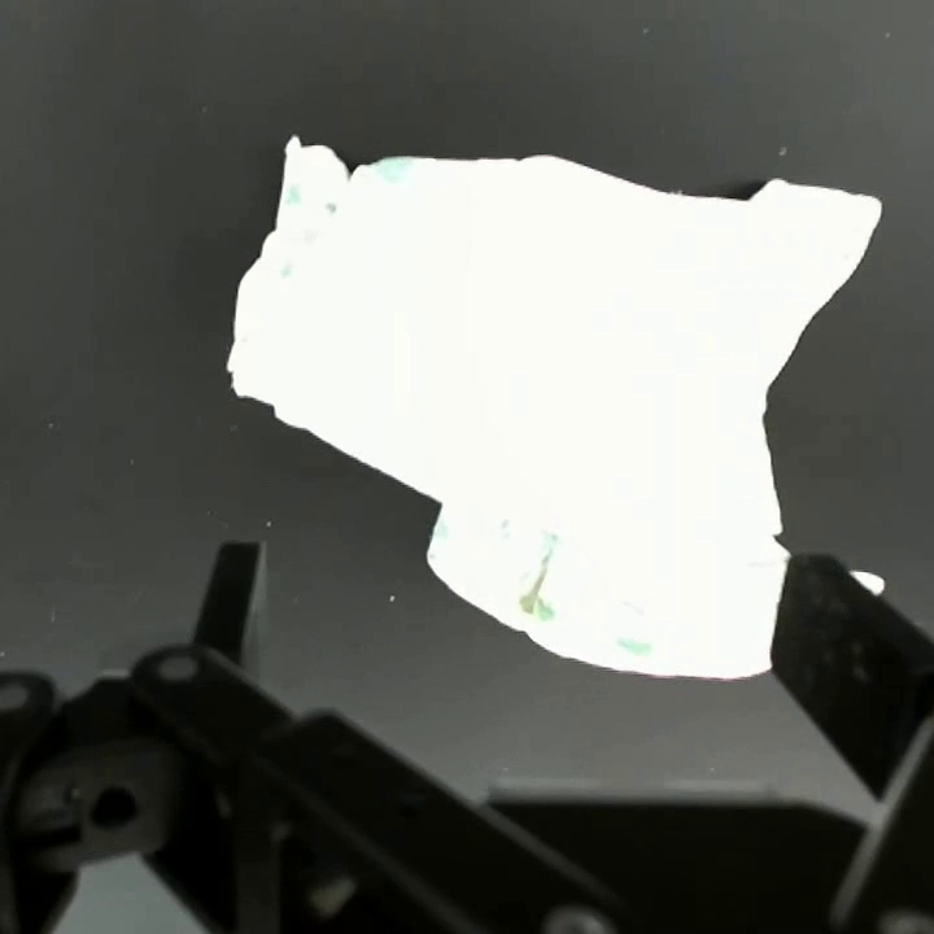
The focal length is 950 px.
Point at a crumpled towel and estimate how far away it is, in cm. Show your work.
Pixel: (575, 349)
Edges: (237, 308), (765, 439)
Span in the image = √((765 − 237)² + (439 − 308)²) = 544 px
True span ≈ 17.4 cm
Depth = focal length × true span / span in the image = 950 × 17.4 / 544 = 30.4 cm
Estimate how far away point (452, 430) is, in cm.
31.0
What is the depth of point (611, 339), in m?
0.30
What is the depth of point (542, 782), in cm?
41.5
